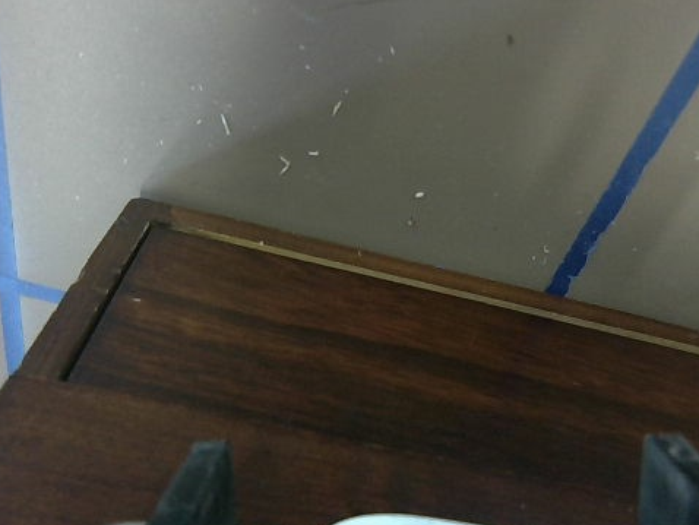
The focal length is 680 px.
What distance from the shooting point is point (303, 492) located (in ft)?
0.65

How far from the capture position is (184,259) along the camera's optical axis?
26.3 cm

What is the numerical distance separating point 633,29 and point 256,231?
0.16m

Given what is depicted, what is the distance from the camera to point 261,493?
193 millimetres

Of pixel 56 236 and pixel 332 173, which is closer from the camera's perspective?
pixel 332 173

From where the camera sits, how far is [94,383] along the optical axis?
0.702ft

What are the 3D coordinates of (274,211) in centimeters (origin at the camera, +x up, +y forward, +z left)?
(2.1, 28.3, 3.1)

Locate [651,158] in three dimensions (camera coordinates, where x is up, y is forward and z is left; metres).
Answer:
(0.038, 0.246, -0.111)

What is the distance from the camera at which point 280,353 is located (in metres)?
0.24

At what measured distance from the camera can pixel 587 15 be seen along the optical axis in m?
0.22

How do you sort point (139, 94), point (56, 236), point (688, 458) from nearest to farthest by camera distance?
point (688, 458)
point (139, 94)
point (56, 236)

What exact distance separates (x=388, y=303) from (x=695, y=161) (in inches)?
4.94

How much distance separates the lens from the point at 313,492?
19.7 centimetres

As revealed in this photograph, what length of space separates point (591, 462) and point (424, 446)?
0.198 feet

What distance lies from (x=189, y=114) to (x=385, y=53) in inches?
3.06

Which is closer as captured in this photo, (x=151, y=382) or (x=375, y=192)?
(x=151, y=382)

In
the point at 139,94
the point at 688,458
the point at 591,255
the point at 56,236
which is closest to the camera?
the point at 688,458

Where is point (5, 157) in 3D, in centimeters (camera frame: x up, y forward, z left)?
(4.2, 28.3, 13.8)

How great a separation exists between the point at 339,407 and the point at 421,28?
128mm

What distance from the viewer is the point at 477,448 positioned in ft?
0.73

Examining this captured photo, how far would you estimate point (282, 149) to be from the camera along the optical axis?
0.866 ft

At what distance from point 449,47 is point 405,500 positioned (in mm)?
147

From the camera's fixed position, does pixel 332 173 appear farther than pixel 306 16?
Yes
